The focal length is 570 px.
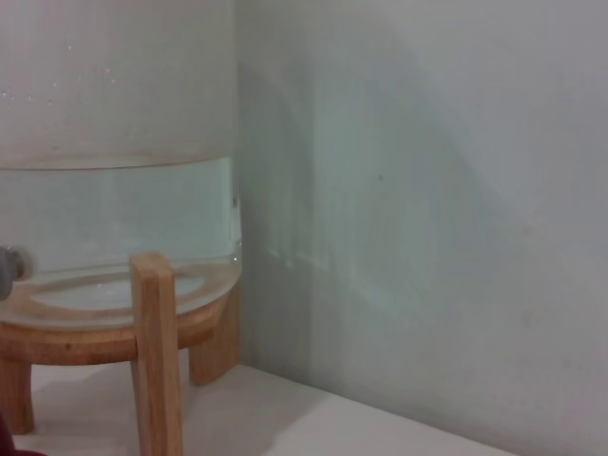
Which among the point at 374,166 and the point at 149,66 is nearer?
the point at 149,66

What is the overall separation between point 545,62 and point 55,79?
244 mm

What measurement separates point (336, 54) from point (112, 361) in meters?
0.226

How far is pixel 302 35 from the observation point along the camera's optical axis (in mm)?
378

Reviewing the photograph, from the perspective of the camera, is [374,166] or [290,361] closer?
[374,166]

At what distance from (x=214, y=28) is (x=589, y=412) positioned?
30.1cm

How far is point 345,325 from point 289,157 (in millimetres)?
127

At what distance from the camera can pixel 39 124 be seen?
0.866 ft

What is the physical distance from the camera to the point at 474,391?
0.373m

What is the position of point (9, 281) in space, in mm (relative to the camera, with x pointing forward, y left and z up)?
(280, 145, -24)

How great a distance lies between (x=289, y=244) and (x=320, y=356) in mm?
88

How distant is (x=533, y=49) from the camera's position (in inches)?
12.13

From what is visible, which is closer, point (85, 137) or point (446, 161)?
point (85, 137)

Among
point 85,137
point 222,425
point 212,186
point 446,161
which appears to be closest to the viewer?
point 85,137

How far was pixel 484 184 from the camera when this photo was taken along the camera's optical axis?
1.110 ft

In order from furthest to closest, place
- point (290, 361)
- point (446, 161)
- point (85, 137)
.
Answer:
point (290, 361) > point (446, 161) > point (85, 137)

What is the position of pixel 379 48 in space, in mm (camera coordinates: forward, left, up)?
(352, -42, 111)

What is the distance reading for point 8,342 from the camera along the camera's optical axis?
0.280m

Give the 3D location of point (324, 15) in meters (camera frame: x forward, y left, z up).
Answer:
(0.366, -0.009, 0.136)

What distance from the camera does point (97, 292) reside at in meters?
0.289

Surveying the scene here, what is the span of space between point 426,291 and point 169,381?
180 mm

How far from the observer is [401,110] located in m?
0.354

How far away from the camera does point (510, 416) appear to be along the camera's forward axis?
0.364 m
